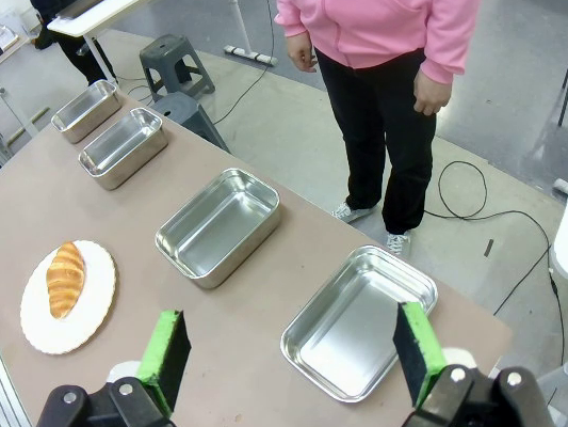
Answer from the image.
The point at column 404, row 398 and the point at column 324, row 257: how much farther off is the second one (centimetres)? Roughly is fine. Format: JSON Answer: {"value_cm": 14}
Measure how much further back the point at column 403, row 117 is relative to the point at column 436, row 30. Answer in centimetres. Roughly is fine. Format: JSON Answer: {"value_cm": 34}
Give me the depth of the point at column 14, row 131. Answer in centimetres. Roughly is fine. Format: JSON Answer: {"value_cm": 283}
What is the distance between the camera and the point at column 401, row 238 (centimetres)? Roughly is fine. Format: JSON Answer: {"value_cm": 147}
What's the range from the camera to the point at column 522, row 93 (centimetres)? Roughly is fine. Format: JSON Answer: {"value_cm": 189}
